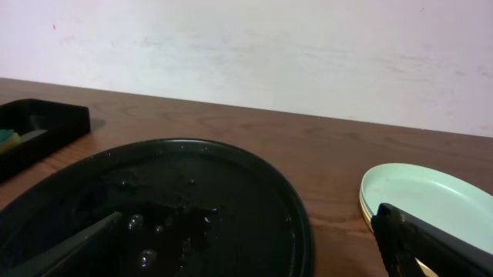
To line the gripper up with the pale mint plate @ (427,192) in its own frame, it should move 10.4 in to the right and 6.0 in down.
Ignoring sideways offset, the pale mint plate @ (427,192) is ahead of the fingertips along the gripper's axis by 8.8 in.
